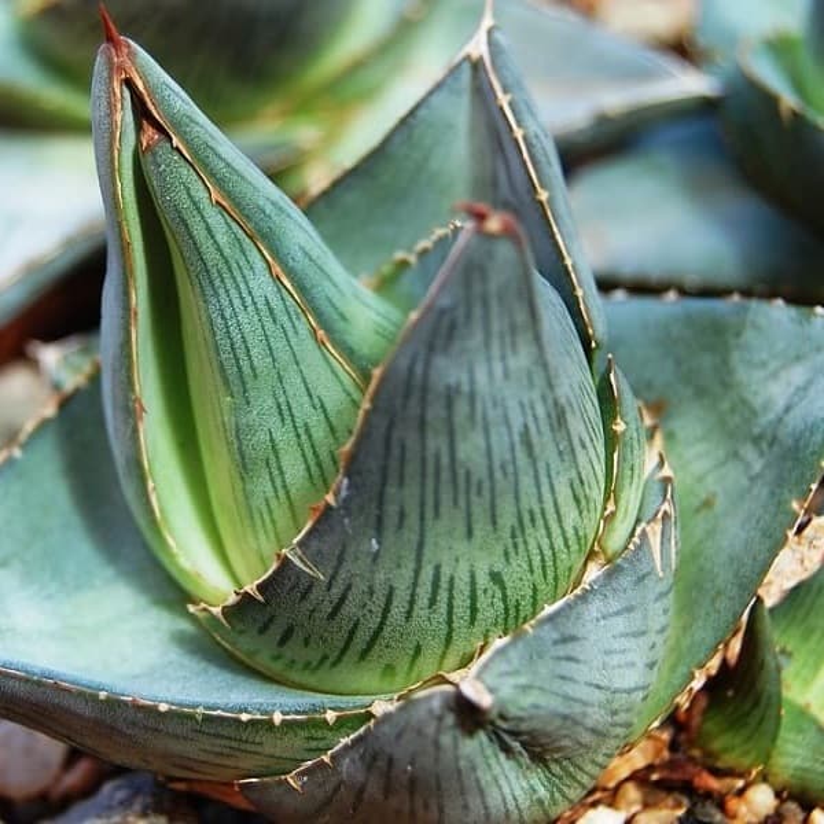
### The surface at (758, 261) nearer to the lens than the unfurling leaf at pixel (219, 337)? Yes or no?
No.

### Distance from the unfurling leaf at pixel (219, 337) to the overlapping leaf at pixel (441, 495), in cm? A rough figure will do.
Just about 5 centimeters.

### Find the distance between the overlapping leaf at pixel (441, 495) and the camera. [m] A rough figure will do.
Its depth is about 0.33 meters.

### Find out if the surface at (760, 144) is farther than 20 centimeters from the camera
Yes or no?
Yes.

